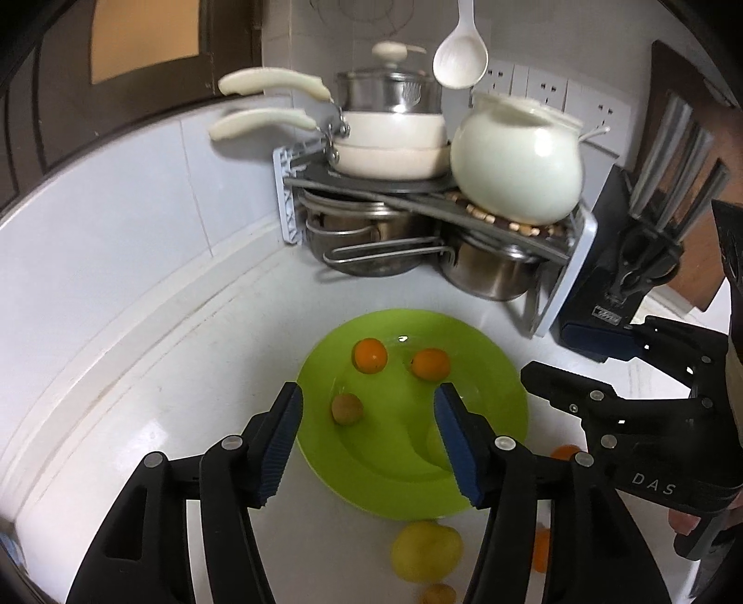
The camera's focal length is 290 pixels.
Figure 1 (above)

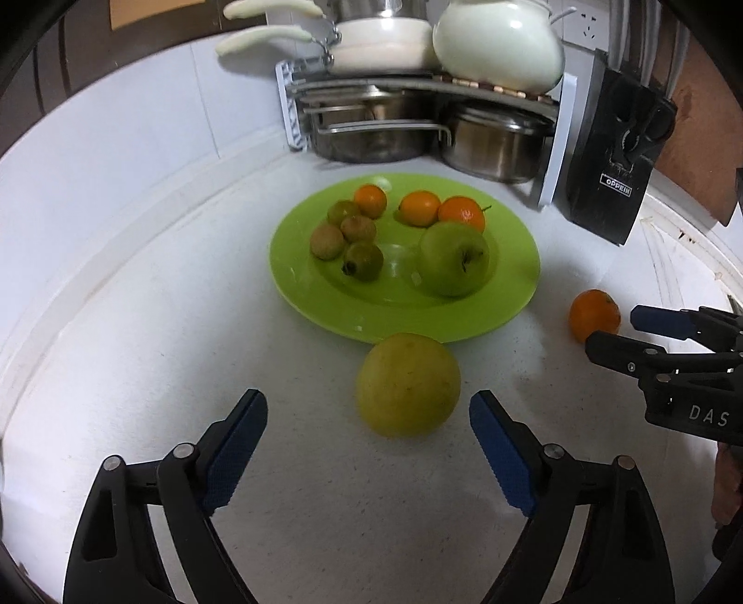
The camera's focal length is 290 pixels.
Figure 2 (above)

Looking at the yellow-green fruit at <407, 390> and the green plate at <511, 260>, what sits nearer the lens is the yellow-green fruit.
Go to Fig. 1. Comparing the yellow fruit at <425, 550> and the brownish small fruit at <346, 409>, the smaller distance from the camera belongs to the yellow fruit.
